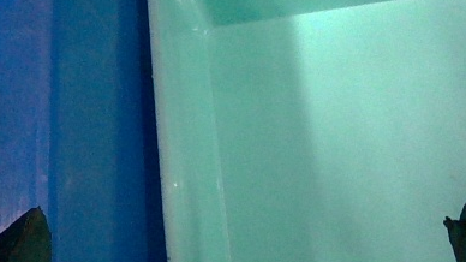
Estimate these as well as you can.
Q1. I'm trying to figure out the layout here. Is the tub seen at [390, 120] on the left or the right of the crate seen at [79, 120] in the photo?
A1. right

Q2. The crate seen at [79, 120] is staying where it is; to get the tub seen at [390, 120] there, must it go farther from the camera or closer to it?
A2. closer

